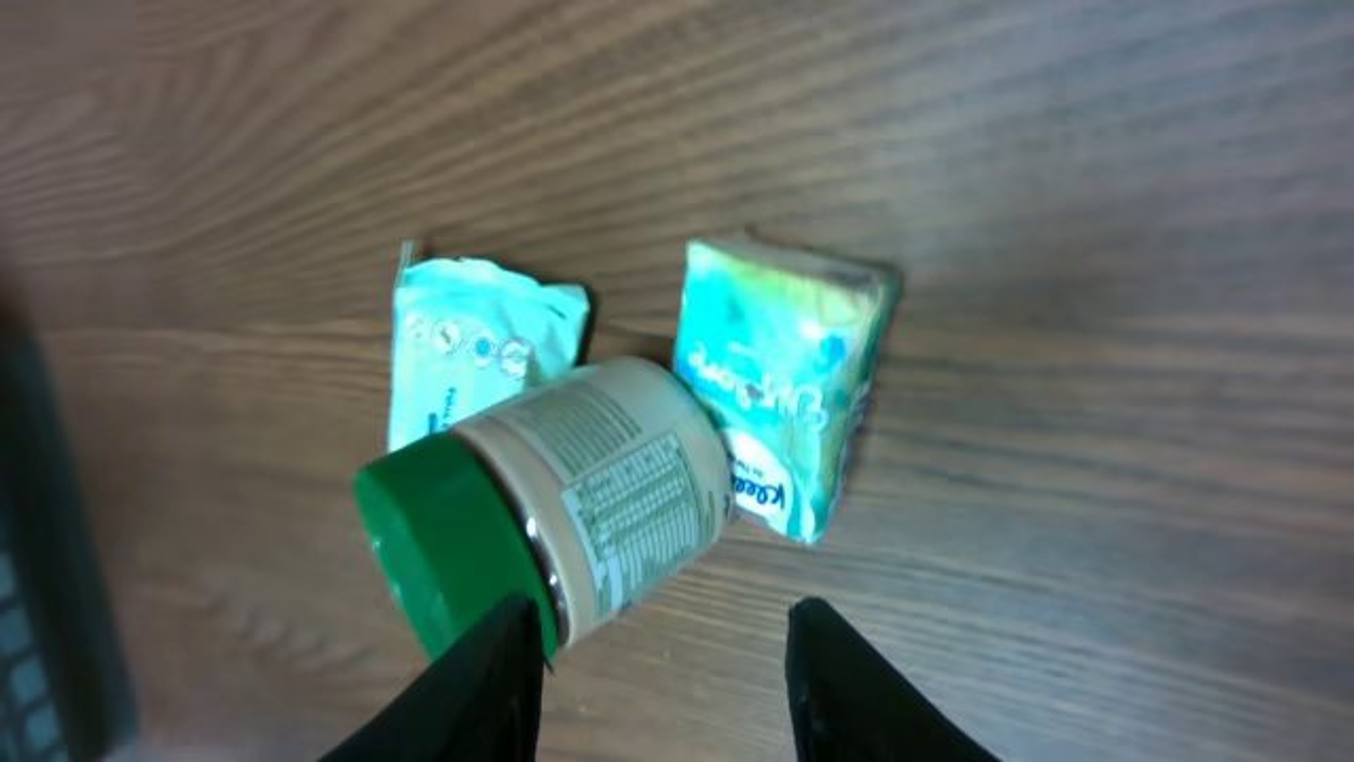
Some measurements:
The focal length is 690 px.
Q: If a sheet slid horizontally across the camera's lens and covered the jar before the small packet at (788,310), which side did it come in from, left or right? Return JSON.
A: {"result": "left"}
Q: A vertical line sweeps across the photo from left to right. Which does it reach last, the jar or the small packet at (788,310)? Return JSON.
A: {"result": "the small packet"}
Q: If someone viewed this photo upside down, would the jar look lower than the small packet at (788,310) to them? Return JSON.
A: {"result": "no"}
